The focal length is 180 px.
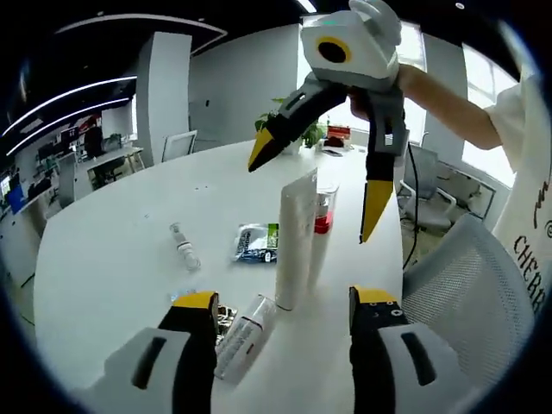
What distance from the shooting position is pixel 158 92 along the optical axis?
5.906 feet

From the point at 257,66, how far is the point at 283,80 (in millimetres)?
543

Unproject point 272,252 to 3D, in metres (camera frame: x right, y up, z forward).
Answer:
(-0.014, -0.081, 0.320)

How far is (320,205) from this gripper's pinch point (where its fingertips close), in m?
0.087

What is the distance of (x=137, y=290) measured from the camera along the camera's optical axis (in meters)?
0.210

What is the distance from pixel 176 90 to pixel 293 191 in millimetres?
3067

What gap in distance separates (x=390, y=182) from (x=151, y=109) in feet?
9.479

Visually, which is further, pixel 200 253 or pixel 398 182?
pixel 398 182

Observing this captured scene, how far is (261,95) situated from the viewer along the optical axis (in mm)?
2421

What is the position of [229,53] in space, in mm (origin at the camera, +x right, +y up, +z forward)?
(-878, 2678, 2273)

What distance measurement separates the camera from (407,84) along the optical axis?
12.1 cm

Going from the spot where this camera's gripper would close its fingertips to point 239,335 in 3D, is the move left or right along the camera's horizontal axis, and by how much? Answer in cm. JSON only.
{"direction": "left", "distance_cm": 4.2}

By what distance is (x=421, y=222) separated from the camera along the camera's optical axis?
1.162 metres

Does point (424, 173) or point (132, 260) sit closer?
point (132, 260)

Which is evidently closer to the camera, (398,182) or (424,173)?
(424,173)

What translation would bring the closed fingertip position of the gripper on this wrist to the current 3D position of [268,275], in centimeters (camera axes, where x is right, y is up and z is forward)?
(-1.5, -5.9, 15.2)

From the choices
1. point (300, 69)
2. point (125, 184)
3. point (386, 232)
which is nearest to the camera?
point (386, 232)

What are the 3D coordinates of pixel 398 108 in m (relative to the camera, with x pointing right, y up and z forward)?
(0.097, 0.080, 0.110)

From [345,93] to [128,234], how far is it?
0.508 m

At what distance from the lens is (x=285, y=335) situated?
188 mm

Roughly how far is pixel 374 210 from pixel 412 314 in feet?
0.702

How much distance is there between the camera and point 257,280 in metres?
0.266

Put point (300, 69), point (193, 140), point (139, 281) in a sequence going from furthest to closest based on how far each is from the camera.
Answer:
point (300, 69)
point (193, 140)
point (139, 281)

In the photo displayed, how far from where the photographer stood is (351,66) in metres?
0.102

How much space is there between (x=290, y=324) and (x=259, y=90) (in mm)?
2954

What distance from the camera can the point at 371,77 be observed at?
102 mm

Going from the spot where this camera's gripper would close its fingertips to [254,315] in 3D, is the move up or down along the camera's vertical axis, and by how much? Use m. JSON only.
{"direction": "down", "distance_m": 0.077}
